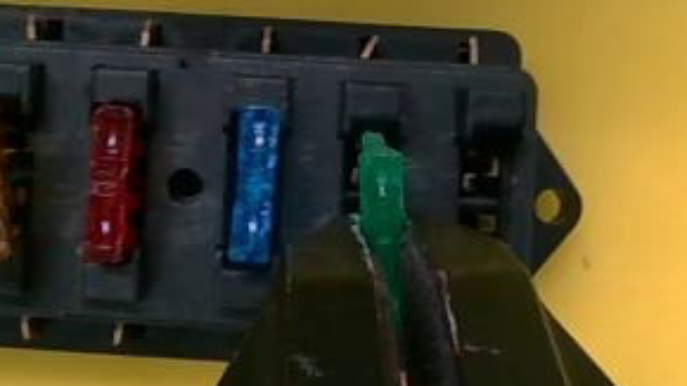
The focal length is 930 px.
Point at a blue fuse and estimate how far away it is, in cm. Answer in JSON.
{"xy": [259, 121], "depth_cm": 11.3}
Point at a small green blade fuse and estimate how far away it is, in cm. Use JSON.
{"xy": [380, 166], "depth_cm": 10.3}
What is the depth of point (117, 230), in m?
0.112
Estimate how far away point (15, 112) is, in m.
0.116
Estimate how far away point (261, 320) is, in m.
0.076
